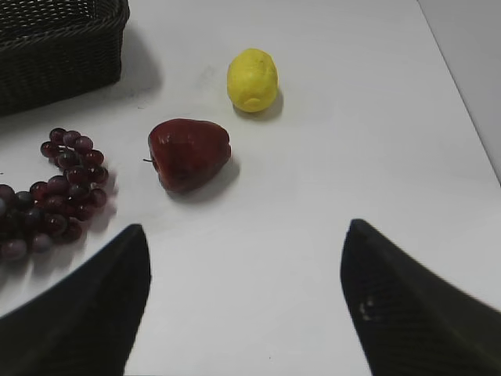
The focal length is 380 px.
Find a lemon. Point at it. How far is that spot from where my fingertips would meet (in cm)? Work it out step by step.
Where the fingertips would meet: pixel (248, 254), depth ~ 12.1 cm
Lemon: pixel (252, 81), depth ~ 42.9 cm
Forward = object depth - fingertip depth = 42.9 - 12.1 = 30.8 cm
Right of the fingertips ~ 0.1 cm
Down from the fingertips ~ -12.9 cm
Straight-line distance = sqrt(forward**2 + right**2 + down**2) = sqrt(30.8**2 + 0.1**2 + (-12.9)**2) = 33.4 cm
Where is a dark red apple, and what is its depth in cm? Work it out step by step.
Location: (189, 153)
Edges: (177, 118), (205, 183)
Span in pixels = sqrt((205 - 177)**2 + (183 - 118)**2) = 71 px
Physical span ~ 6.9 cm
Distance = focal length * physical span / span in pixels = 380 * 6.9 / 71 = 36.9 cm
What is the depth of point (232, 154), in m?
0.43
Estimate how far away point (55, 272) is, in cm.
34.7
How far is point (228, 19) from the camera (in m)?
0.59
